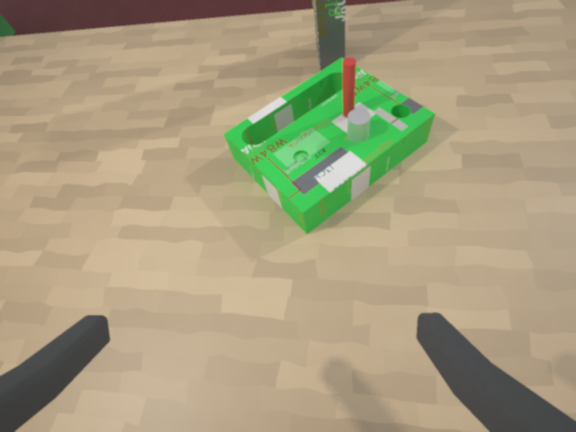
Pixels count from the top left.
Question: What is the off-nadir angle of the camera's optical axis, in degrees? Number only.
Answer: 32

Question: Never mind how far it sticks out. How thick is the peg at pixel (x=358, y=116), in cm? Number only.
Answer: 1.5

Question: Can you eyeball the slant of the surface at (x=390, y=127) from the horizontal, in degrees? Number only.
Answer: 0

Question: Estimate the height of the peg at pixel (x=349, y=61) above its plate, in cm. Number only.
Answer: 4.3

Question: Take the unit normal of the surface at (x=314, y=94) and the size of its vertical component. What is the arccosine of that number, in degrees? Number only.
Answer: 90

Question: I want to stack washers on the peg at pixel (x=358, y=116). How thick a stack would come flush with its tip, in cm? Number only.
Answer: 1.7

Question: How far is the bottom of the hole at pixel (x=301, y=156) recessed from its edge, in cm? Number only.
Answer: 0.3

